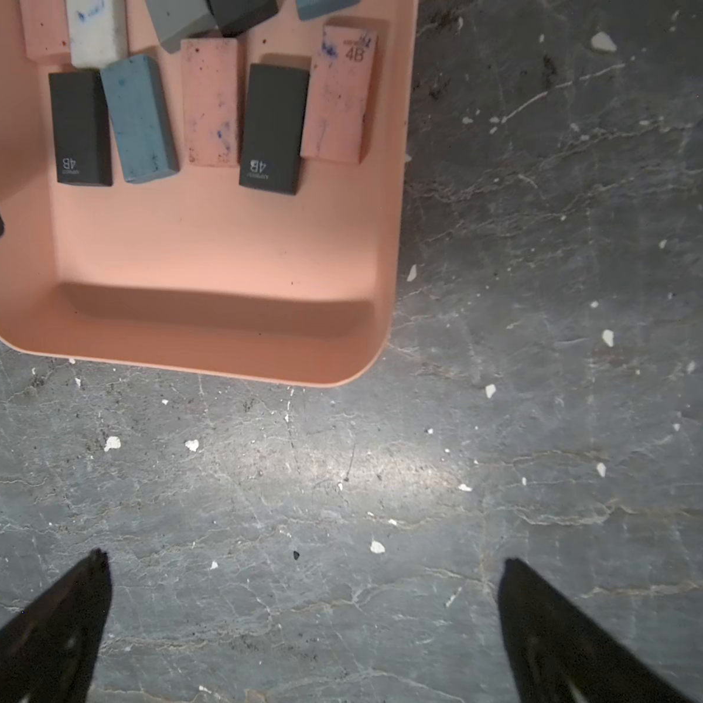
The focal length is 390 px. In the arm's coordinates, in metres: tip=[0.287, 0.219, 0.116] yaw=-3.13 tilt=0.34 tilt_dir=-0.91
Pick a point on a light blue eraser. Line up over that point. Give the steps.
Light blue eraser: pixel (132, 79)
Where the gripper would land: (358, 416)
Offset right in the picture: about -0.101 m
Offset up in the picture: about 0.144 m
Picture right, in the arm's axes = (cos(yaw), sin(yaw)) = (cos(-3.13), sin(-3.13)) = (-1.000, -0.012)
Picture up, in the arm's axes = (-sin(yaw), cos(yaw)) = (0.012, -1.000)
Move = offset right * picture right + offset up * picture up = -0.101 * (-1.000, -0.012) + 0.144 * (0.012, -1.000) = (0.103, -0.143) m
Goal = tip + move = (0.287, 0.219) + (0.103, -0.143) = (0.390, 0.076) m
Distance to move = sqrt(0.103^2 + (-0.143)^2) = 0.176 m
Lined up before the move (within 0.02 m)? 0.176 >= 0.02, so no
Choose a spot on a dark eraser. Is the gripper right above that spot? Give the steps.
Dark eraser: pixel (81, 128)
Where the gripper would land: (358, 416)
Offset right in the picture: about -0.131 m
Offset up in the picture: about 0.128 m
Picture right, in the arm's axes = (cos(yaw), sin(yaw)) = (cos(-3.13), sin(-3.13)) = (-1.000, -0.012)
Picture up, in the arm's axes = (-sin(yaw), cos(yaw)) = (0.012, -1.000)
Move = offset right * picture right + offset up * picture up = -0.131 * (-1.000, -0.012) + 0.128 * (0.012, -1.000) = (0.133, -0.126) m
Goal = tip + move = (0.287, 0.219) + (0.133, -0.126) = (0.420, 0.093) m
Distance to move = sqrt(0.133^2 + (-0.126)^2) = 0.183 m
Lined up (within 0.02 m)? 0.183 >= 0.02, so no
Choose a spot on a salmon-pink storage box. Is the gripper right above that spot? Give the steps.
Salmon-pink storage box: pixel (191, 272)
Where the gripper would land: (358, 416)
Offset right in the picture: about -0.085 m
Offset up in the picture: about 0.066 m
Picture right, in the arm's axes = (cos(yaw), sin(yaw)) = (cos(-3.13), sin(-3.13)) = (-1.000, -0.012)
Picture up, in the arm's axes = (-sin(yaw), cos(yaw)) = (0.012, -1.000)
Move = offset right * picture right + offset up * picture up = -0.085 * (-1.000, -0.012) + 0.066 * (0.012, -1.000) = (0.086, -0.065) m
Goal = tip + move = (0.287, 0.219) + (0.086, -0.065) = (0.373, 0.154) m
Distance to move = sqrt(0.086^2 + (-0.065)^2) = 0.108 m
Lined up (within 0.02 m)? 0.108 >= 0.02, so no
